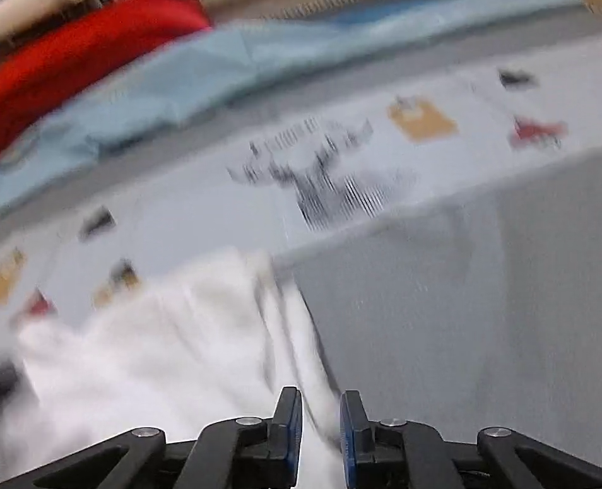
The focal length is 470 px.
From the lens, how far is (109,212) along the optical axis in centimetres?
62.4

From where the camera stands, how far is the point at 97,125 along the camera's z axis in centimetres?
82.1

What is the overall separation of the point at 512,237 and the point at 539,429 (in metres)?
0.168

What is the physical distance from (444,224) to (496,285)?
85mm

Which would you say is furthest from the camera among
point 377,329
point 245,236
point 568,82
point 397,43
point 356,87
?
point 397,43

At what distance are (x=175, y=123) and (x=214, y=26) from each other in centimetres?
28.3

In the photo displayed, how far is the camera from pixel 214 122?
2.463ft

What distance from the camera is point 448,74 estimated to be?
63.9 cm

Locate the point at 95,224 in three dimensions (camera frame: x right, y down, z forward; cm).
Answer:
(-28.1, -3.1, 60.7)

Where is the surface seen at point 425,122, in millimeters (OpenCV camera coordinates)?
(146, -148, 539)

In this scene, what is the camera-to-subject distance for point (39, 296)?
1.679ft

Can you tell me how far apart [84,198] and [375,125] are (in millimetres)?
463

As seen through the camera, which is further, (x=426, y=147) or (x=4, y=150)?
(x=4, y=150)

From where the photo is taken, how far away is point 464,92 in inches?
22.62

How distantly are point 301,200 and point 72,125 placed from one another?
0.609 m

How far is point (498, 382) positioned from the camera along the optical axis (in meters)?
0.251

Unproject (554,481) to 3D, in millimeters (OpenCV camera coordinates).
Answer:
(45, 41, 68)

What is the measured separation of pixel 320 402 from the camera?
0.911 feet

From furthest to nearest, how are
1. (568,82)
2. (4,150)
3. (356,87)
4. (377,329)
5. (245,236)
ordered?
(4,150), (356,87), (568,82), (245,236), (377,329)

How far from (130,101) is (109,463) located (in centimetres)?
86.3

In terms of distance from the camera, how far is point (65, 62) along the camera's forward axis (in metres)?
0.806

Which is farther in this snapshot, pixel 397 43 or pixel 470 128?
pixel 397 43

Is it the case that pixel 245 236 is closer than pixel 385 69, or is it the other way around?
pixel 245 236
